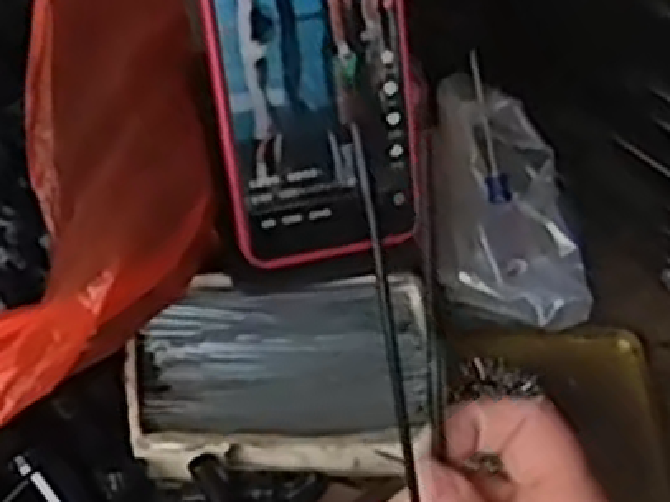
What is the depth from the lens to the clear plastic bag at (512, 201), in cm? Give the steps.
Edges: (455, 74), (527, 327)
Physical size across the view ≈ 12.2 cm
Apparent size = √((527 - 455)² + (327 - 74)²) = 263 px
Focal length ≈ 1130 px
Depth = focal length · physical size / apparent size = 1130 · 12.2 / 263 = 52.4 cm
